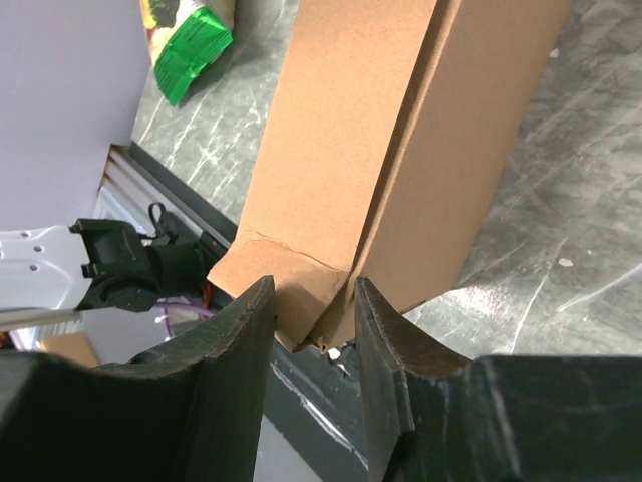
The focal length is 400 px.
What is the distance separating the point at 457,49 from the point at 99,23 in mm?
577

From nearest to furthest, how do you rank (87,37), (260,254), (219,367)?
(219,367)
(260,254)
(87,37)

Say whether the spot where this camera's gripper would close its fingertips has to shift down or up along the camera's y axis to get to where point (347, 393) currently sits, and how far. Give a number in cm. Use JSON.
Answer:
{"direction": "down", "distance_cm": 12.4}

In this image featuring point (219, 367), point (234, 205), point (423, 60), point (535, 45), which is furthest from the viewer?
point (234, 205)

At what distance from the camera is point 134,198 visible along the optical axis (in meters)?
0.589

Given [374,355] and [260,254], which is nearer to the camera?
[374,355]

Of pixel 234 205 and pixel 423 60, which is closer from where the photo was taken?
pixel 423 60

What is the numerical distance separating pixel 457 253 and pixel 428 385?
0.772 ft

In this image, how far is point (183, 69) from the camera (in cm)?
44.8

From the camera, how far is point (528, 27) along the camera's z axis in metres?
0.205

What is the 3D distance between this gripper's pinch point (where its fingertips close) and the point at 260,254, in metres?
0.027

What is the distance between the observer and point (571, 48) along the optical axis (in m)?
0.260

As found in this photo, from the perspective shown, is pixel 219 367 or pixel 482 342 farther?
pixel 482 342

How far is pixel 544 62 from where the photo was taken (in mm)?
262

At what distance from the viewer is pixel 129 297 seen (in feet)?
1.270

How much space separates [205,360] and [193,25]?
40.2cm

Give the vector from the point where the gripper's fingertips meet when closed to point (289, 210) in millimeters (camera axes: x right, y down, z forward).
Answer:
(-10, -30, 9)

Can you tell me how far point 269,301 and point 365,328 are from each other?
0.040m

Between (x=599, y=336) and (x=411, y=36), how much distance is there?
0.229 m

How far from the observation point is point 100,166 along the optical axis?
63.9 cm

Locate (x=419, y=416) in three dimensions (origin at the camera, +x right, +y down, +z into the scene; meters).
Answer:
(0.012, 0.023, 0.051)

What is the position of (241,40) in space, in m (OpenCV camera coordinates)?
(-0.101, -0.229, 0.453)

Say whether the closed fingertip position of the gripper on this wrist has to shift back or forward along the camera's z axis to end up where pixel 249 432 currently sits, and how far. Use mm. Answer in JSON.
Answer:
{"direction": "back", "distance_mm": 46}

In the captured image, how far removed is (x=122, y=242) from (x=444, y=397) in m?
0.405

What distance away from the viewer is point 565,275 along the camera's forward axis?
262mm

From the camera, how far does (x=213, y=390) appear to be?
0.073 m

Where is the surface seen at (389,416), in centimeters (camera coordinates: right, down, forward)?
(1.0, 3.0, 6.7)
